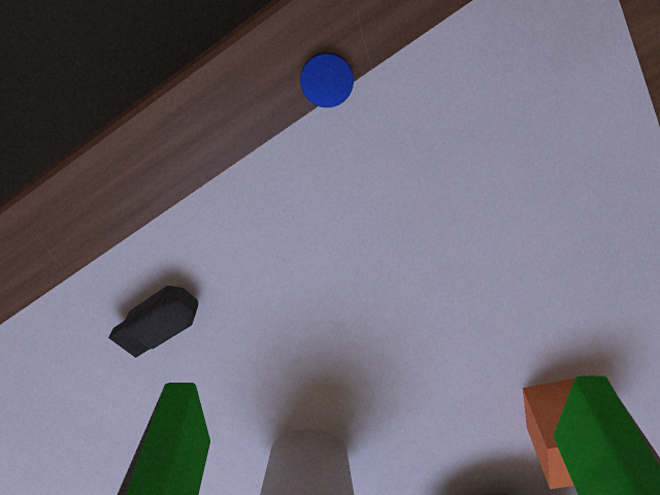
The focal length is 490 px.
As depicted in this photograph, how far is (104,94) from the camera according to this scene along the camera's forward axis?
0.968 meters

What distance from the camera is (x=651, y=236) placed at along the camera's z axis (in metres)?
0.213

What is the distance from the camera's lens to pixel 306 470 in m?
0.264

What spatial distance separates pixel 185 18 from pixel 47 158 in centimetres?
43.4

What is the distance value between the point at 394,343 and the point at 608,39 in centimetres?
15.8

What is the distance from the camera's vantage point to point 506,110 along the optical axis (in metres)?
0.182

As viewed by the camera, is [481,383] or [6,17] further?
[6,17]

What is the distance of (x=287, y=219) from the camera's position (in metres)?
0.208

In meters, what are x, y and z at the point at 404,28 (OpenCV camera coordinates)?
(0.025, -0.074, 0.166)

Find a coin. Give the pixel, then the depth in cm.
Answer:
(327, 79), 17.3 cm

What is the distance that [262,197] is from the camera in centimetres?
20.2

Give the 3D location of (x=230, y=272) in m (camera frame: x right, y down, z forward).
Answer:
(-0.045, 0.011, 0.224)

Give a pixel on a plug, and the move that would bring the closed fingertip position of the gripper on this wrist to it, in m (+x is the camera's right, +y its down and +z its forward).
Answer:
(156, 321), offset (-0.090, -0.005, 0.107)

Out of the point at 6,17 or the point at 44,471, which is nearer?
the point at 44,471

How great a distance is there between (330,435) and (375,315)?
0.315ft

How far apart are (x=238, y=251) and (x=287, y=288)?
0.096 feet

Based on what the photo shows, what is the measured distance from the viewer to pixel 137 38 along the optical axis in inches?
35.82

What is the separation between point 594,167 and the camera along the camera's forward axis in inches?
7.66

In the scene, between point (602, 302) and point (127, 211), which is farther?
point (602, 302)
